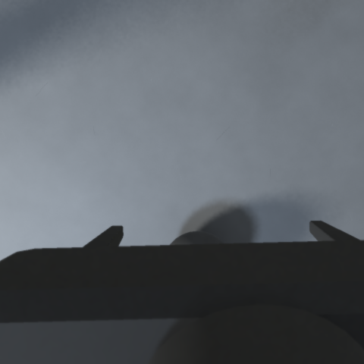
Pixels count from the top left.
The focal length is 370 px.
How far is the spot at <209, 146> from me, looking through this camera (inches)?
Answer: 13.7 inches
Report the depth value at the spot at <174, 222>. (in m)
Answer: 0.366 meters
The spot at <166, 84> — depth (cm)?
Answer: 33.6 centimeters
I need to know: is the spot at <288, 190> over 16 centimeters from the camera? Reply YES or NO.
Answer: YES
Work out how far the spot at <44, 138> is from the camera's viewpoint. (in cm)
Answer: 35.3 centimeters
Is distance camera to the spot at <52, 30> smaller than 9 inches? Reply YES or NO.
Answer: NO
